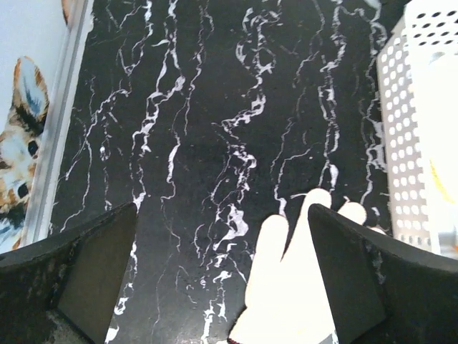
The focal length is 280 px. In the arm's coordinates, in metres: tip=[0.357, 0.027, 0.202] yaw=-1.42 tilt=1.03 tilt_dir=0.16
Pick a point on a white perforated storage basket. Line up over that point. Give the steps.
White perforated storage basket: pixel (426, 25)
Where the gripper would land: (229, 216)
Gap right in the picture ≈ 0.213 m
Gap up in the picture ≈ 0.200 m
Picture right, in the arm's axes = (cos(yaw), sin(yaw)) = (cos(-1.42), sin(-1.42)) = (0.150, -0.989)
Picture up, in the arm's axes = (-sin(yaw), cos(yaw)) = (0.989, 0.150)
Move = gap right × picture right + gap up × picture up = 0.213 × (0.150, -0.989) + 0.200 × (0.989, 0.150) = (0.230, -0.181) m
New position = tip + move = (0.357, 0.027) + (0.230, -0.181) = (0.587, -0.154) m
Length of the move = √(0.230² + (-0.181)²) = 0.293 m
Lined up already (within 0.02 m)? 0.293 ≥ 0.02, so no
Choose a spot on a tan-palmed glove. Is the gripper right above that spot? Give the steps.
Tan-palmed glove: pixel (287, 312)
Where the gripper would land: (229, 216)
Gap right in the picture ≈ 0.065 m
Gap up in the picture ≈ -0.107 m
Picture right, in the arm's axes = (cos(yaw), sin(yaw)) = (cos(-1.42), sin(-1.42)) = (0.150, -0.989)
Picture up, in the arm's axes = (-sin(yaw), cos(yaw)) = (0.989, 0.150)
Move = gap right × picture right + gap up × picture up = 0.065 × (0.150, -0.989) + (-0.107) × (0.989, 0.150) = (-0.096, -0.080) m
New position = tip + move = (0.357, 0.027) + (-0.096, -0.080) = (0.261, -0.053) m
Length of the move = √((-0.096)² + (-0.080)²) = 0.125 m
Lined up (within 0.02 m)? 0.125 ≥ 0.02, so no
